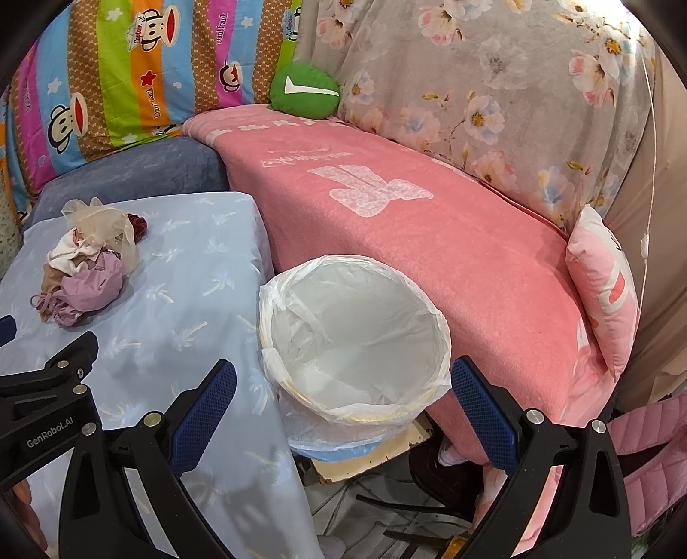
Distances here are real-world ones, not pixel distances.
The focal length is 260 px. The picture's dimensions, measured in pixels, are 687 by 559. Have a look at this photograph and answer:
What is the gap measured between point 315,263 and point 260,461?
0.265 m

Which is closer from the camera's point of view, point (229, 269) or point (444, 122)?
point (229, 269)

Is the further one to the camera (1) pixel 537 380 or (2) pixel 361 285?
(2) pixel 361 285

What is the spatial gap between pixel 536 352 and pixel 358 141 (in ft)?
2.828

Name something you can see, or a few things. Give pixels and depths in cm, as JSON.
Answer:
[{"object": "trash bin", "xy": [357, 343], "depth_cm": 49.5}, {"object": "pink blanket", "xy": [430, 241], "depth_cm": 45.2}]

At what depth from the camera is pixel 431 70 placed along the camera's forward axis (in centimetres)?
69.4

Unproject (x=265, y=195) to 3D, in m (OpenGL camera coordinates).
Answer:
(-0.184, 0.217, -0.567)

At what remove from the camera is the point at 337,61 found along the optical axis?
36.81 inches

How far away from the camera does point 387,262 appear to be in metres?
0.406

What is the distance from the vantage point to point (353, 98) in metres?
0.986

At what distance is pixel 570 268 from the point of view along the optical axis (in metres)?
0.455

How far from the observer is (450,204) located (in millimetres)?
594

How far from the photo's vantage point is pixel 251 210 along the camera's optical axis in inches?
19.17

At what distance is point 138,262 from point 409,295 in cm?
42.8

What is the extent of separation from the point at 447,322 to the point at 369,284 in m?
0.136

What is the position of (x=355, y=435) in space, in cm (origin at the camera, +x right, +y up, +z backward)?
(1.2, -16.8, -27.5)

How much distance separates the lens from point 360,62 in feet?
2.786

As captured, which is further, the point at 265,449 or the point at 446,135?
the point at 446,135
